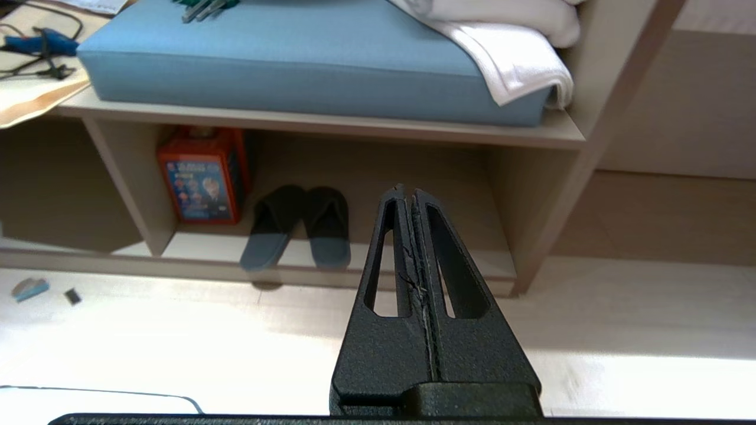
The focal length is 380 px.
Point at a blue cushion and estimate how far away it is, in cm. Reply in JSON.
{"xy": [310, 56], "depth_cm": 56.3}
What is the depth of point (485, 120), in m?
0.61
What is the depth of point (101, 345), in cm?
74.4
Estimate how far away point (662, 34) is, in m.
0.48
